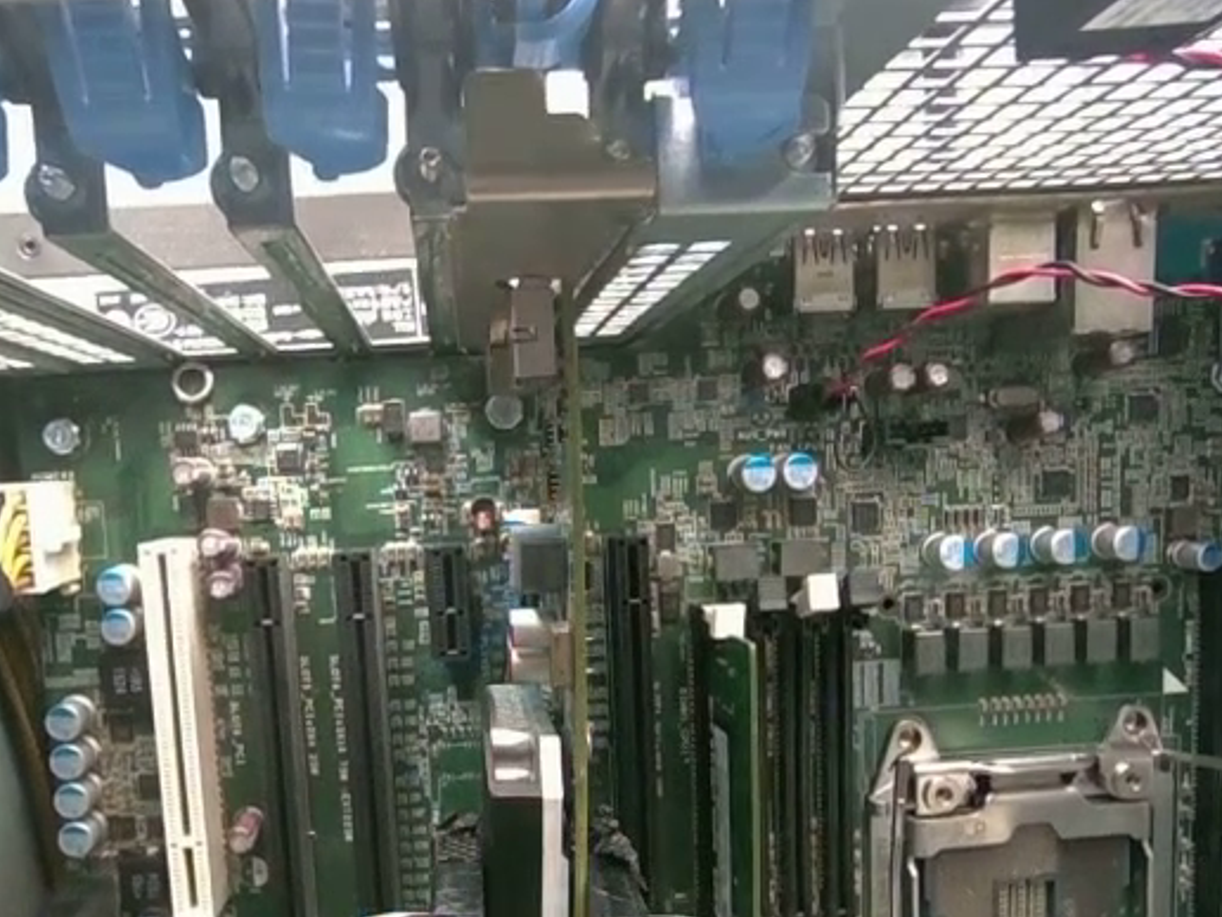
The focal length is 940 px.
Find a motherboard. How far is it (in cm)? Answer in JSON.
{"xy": [894, 638], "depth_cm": 22.0}
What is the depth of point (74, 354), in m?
0.182
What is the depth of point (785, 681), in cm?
21.5
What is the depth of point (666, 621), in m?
0.218
